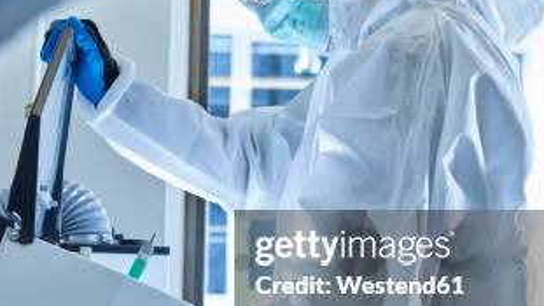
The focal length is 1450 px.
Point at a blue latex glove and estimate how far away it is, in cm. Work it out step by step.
Location: (86, 56)
Edges: (62, 20), (105, 91)
Apparent size = sqrt((105 - 62)^2 + (91 - 20)^2) = 83 px
Physical size ≈ 15.5 cm
Depth = focal length * physical size / apparent size = 1450 * 15.5 / 83 = 270.8 cm
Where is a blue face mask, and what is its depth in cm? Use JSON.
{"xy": [294, 16], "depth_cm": 271.7}
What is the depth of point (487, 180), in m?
2.32
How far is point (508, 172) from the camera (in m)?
2.34
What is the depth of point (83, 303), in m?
2.02
